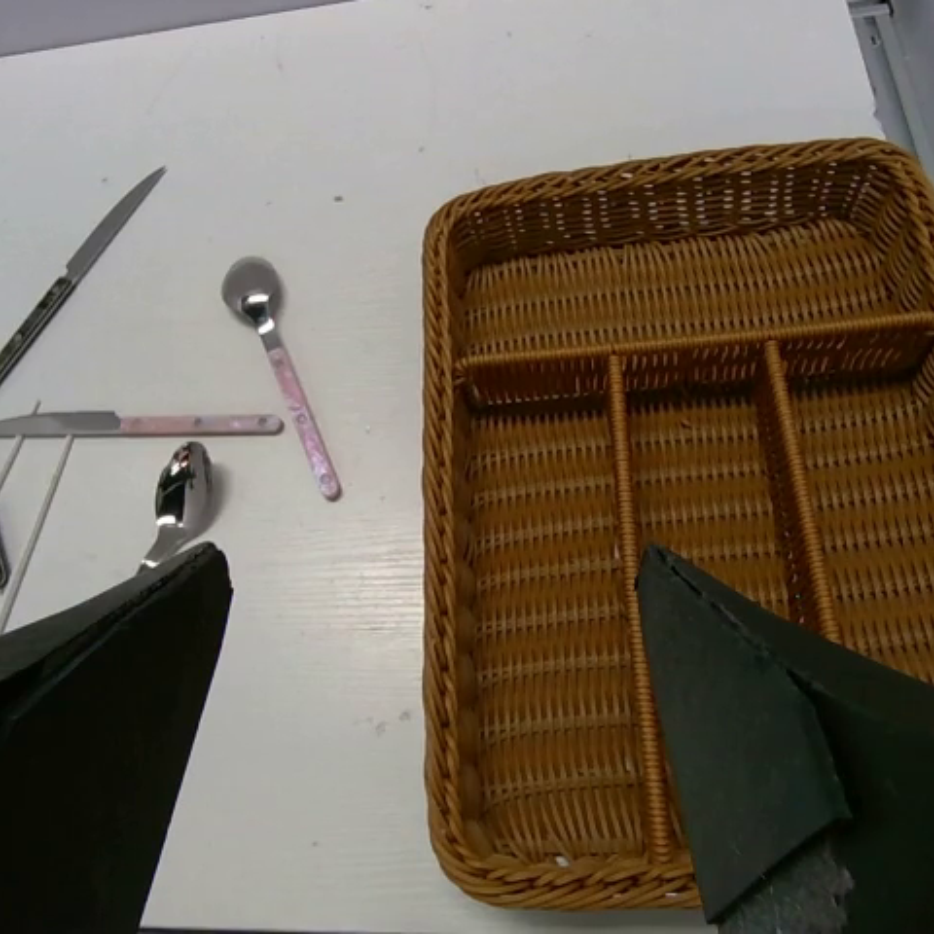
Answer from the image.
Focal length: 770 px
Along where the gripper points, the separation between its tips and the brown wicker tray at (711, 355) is 24 cm.
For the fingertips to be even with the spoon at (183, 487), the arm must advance 21 cm.
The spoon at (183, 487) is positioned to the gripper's left.
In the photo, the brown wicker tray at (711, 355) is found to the right of the gripper.
